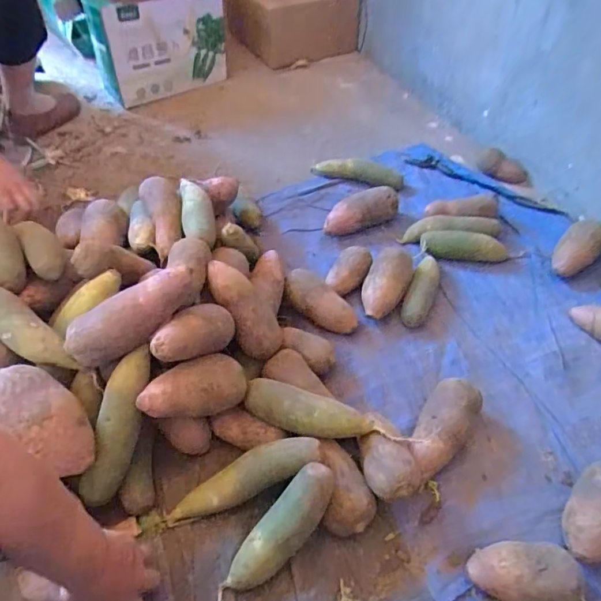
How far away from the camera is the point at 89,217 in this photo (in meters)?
0.794

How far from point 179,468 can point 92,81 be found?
3.880ft

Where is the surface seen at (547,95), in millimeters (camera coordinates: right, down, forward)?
(540, -448, 1006)

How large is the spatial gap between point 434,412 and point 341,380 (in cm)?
15.7

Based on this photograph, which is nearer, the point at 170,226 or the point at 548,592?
the point at 548,592

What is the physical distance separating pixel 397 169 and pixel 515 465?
71.1 cm

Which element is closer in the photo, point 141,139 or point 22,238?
point 22,238

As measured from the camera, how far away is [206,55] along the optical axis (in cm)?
128.4

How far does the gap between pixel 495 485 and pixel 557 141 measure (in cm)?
75.3

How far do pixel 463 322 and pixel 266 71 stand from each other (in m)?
1.054

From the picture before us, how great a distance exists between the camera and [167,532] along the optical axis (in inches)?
24.47

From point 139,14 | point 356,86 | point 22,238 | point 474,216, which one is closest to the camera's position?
point 22,238

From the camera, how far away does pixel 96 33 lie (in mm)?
1092

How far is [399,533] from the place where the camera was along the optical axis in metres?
0.626

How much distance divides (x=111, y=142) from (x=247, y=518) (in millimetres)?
1017

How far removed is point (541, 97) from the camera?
102.0 centimetres

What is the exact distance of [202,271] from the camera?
0.690 m

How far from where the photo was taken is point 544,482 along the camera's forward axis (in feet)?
2.195

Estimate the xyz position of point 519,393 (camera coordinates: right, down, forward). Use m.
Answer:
(0.357, 0.151, 0.751)

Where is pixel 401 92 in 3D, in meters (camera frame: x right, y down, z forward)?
(0.289, -0.594, 1.315)

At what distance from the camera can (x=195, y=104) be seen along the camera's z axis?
1287 mm

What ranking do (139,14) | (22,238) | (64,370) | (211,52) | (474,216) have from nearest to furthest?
(64,370), (22,238), (474,216), (139,14), (211,52)

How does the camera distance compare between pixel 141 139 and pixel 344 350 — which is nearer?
pixel 344 350
